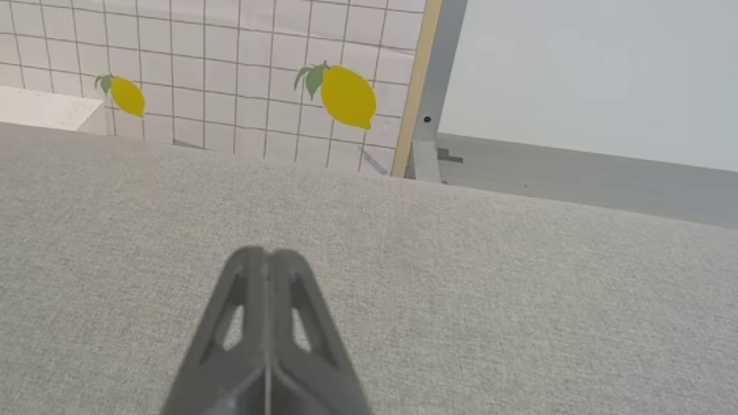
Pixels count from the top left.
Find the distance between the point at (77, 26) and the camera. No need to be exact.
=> 888 mm
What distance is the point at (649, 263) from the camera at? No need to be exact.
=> 413 mm
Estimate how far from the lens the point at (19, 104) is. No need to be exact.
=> 911 mm
